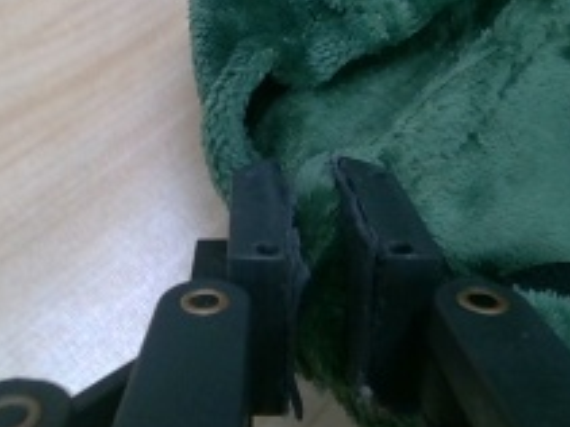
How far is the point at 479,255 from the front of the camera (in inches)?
4.00

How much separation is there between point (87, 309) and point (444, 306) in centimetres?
10.6

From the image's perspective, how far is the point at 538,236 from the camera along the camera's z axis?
0.360 feet

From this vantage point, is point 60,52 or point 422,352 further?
point 60,52

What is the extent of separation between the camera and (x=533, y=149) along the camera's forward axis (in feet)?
0.373

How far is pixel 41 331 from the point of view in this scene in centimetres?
14.7

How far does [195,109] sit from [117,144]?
0.025 metres

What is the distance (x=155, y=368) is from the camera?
2.41 inches

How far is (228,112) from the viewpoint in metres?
0.094

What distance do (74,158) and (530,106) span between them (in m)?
0.117

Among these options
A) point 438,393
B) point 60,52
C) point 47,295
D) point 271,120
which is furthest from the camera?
point 60,52

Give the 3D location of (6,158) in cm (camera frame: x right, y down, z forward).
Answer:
(-7.8, -1.5, 15.8)

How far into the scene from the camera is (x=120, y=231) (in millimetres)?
158

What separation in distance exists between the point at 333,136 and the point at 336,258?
22mm

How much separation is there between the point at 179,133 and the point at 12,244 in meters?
0.055

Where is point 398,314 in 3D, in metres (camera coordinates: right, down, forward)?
(0.014, 0.013, 0.077)

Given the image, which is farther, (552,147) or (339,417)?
(339,417)

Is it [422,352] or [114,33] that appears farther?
[114,33]

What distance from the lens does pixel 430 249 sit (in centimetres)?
7.6

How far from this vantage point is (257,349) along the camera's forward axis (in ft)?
0.259

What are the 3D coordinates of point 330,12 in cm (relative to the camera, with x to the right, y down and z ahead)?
(0.8, -3.6, 10.3)

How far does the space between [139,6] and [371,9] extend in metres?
0.103

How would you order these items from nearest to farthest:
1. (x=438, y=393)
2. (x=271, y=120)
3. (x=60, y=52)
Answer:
1. (x=438, y=393)
2. (x=271, y=120)
3. (x=60, y=52)
